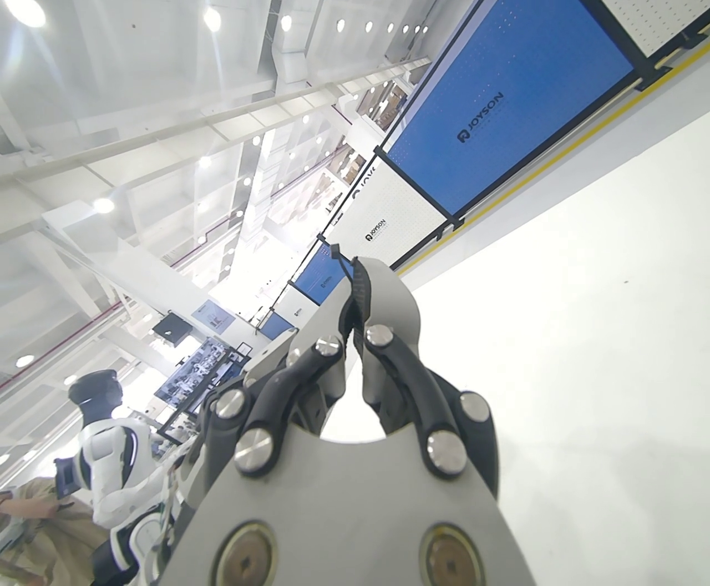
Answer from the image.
Which one is closer up, the surface at [433, 30] or the surface at [429, 272]?
The surface at [429, 272]
camera to the surface at [461, 202] distance pls
Use feet.
7.7 ft
I want to know how far the surface at [543, 175] is from the camera. Use feet.
5.8 ft
Guess how far the surface at [84, 432] is from the lens. Use feet.
3.7 ft
Depth check: which is nearer the camera, the surface at [168, 188] or the surface at [480, 194]?
The surface at [480, 194]
